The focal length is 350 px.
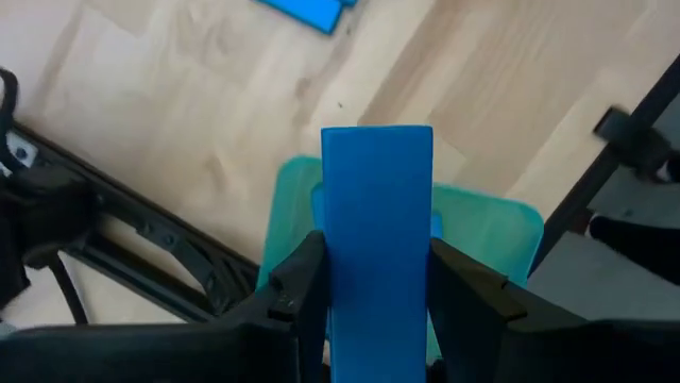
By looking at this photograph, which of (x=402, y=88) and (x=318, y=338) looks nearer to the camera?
(x=318, y=338)

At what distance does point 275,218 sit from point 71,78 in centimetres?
21.6

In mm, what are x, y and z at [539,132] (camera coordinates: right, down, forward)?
(162, -51, 282)

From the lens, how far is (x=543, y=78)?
0.895 ft

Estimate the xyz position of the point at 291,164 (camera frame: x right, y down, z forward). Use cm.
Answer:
(-3.5, -2.1, 23.9)

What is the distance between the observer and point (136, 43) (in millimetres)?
278

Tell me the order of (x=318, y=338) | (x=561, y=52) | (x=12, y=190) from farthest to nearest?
(x=561, y=52)
(x=12, y=190)
(x=318, y=338)

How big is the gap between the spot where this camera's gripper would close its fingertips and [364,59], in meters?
0.21

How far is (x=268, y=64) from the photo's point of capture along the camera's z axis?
0.28 meters

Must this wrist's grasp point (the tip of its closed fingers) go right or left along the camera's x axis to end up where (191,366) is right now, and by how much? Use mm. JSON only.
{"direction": "left", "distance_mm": 26}

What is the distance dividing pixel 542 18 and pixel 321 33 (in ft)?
0.56

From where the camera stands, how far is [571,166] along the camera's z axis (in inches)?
11.27

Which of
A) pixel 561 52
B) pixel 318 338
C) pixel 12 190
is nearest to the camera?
pixel 318 338

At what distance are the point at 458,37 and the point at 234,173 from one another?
215 mm

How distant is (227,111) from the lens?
28.7 cm

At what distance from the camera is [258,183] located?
0.30m

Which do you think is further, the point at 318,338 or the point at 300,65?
the point at 300,65

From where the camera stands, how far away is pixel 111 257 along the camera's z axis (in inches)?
11.68

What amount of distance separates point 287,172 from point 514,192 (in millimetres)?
193

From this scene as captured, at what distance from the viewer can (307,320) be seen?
0.226ft

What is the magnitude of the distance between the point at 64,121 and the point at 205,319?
0.690ft

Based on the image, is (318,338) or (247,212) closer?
(318,338)

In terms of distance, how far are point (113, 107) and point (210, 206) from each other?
4.58 inches

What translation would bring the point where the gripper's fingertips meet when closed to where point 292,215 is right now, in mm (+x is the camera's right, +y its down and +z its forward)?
(-47, -4, 143)

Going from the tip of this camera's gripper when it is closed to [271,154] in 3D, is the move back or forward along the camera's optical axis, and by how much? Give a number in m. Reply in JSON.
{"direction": "forward", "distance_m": 0.183}

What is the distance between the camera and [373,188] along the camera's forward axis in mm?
90

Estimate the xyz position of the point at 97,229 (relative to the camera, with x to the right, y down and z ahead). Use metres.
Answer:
(-0.223, 0.031, 0.309)
